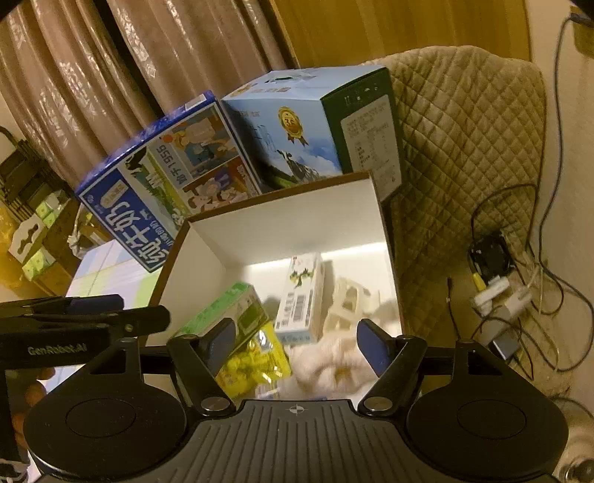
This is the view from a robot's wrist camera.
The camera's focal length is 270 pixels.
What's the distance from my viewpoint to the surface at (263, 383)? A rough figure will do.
Roughly 29 cm.
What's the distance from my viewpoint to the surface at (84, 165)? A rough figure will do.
Roughly 136 cm.
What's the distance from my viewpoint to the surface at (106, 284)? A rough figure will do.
Roughly 55 cm.
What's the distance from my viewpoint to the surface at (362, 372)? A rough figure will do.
Roughly 24 cm.
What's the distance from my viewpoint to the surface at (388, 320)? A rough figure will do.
Roughly 29 cm.
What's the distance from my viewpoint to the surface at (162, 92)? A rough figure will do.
Roughly 111 cm.
